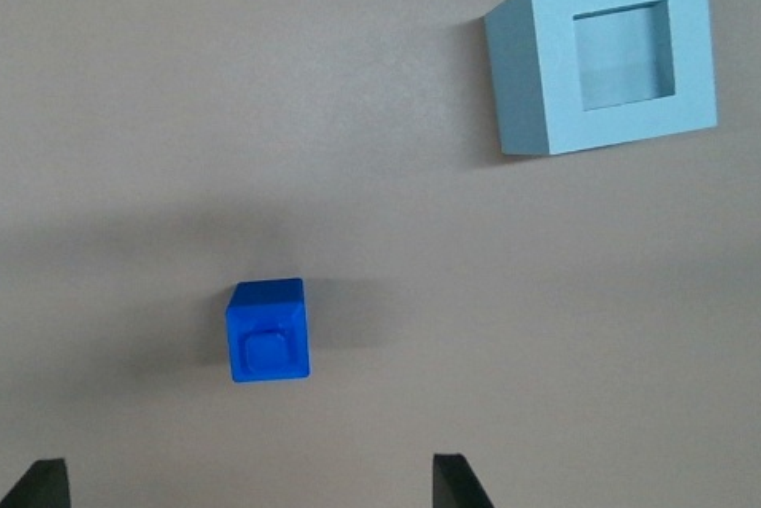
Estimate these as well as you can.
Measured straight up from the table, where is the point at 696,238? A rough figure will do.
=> Relative to the table, the height of the point at 696,238 is 0 mm.
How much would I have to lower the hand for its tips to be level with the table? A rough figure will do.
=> To bring its tips level with the table, the hand must descend 264 mm.
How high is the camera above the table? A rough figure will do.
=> The camera is 410 mm above the table.
